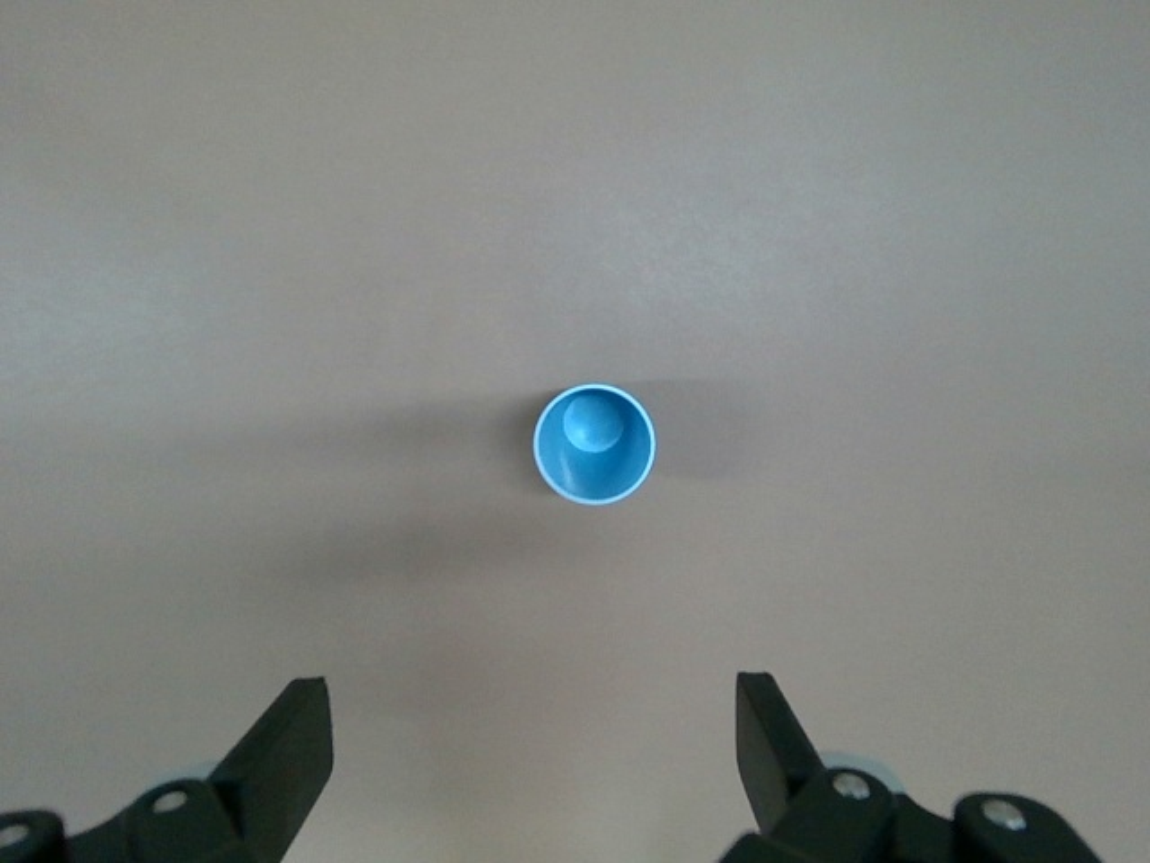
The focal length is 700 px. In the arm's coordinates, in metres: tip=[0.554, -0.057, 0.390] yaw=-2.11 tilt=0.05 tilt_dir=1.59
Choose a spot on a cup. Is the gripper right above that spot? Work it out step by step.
Cup: at (593, 432)
Going straight down, the gripper lands at: (581, 439)
Error right in the image: about 0.010 m
Error up in the image: about 0.006 m
Image right, in the arm's axes = (cos(yaw), sin(yaw)) = (cos(-2.11), sin(-2.11)) = (-0.513, -0.858)
Image up, in the arm's axes = (-sin(yaw), cos(yaw)) = (0.858, -0.513)
Move = error right * image right + error up * image up = 0.010 * (-0.513, -0.858) + 0.006 * (0.858, -0.513) = (0.000, -0.012) m
Target = tip + move = (0.554, -0.057) + (0.000, -0.012) = (0.554, -0.069) m
Length of the move = sqrt(0.000^2 + (-0.012)^2) = 0.012 m
Lined up (within 0.02 m)? 0.012 < 0.02, so yes
